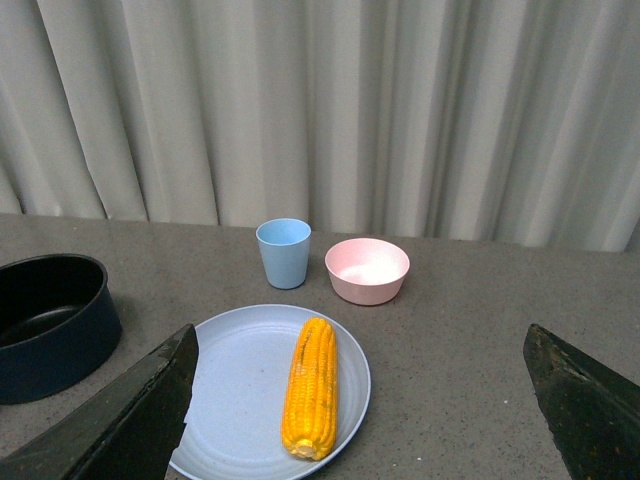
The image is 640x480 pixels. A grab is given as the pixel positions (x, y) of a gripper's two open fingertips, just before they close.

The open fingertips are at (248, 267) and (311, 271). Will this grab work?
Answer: No

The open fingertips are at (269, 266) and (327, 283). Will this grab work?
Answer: No

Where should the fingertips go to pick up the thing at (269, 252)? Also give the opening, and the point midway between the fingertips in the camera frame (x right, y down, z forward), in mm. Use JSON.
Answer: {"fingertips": [[255, 262], [317, 255]], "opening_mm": 85, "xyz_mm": [-47, 19, 547]}

